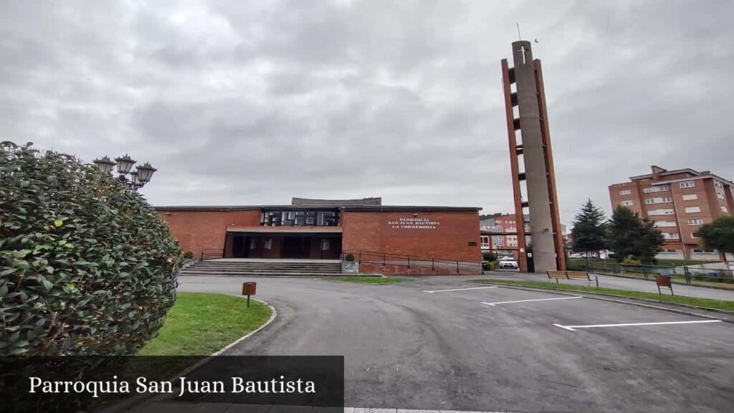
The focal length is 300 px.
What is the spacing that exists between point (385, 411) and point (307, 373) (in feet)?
4.90

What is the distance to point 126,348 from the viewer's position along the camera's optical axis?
10.6ft

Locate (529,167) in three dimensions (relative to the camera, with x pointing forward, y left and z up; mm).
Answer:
(28438, -15330, 3689)

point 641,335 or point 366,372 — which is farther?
point 641,335

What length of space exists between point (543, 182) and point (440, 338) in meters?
26.5

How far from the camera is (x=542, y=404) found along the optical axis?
11.7 ft

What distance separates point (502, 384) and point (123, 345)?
4575mm

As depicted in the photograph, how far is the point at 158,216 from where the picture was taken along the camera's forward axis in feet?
13.8

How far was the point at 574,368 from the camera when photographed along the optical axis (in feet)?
15.4

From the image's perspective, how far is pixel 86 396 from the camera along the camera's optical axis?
3.15 meters

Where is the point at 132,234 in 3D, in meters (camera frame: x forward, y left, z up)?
(3.50, 2.72, -0.33)

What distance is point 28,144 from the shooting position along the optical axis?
9.62 feet

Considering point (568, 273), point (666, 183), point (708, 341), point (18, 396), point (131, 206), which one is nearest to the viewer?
point (18, 396)

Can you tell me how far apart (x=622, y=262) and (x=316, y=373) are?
42.9 m

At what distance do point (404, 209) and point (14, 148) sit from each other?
23833 millimetres

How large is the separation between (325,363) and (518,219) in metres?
27.6

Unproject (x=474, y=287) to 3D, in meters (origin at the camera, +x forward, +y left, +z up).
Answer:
(15.14, -5.39, -4.09)

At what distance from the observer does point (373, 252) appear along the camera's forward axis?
24797 mm

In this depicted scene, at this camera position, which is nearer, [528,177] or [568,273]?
[568,273]

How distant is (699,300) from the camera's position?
420 inches

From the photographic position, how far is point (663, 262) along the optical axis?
41531 mm

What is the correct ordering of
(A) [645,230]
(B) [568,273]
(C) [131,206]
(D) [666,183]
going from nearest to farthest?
(C) [131,206]
(B) [568,273]
(A) [645,230]
(D) [666,183]
